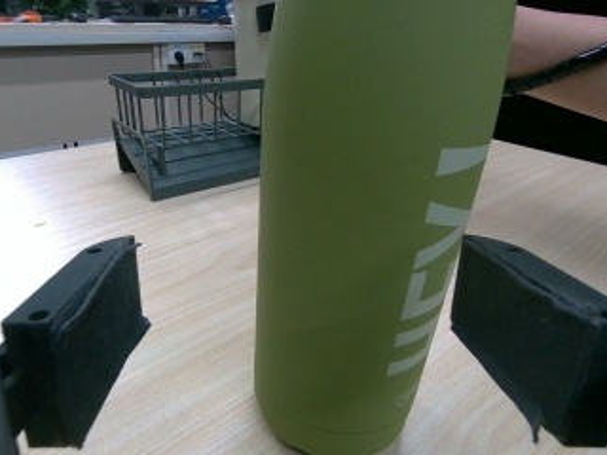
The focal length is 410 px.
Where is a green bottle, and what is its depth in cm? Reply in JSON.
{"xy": [387, 69], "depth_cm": 9.4}
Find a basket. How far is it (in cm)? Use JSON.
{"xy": [186, 139], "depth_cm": 45.8}
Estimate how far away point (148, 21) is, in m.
1.73
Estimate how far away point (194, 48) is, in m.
1.74
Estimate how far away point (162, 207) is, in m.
0.38
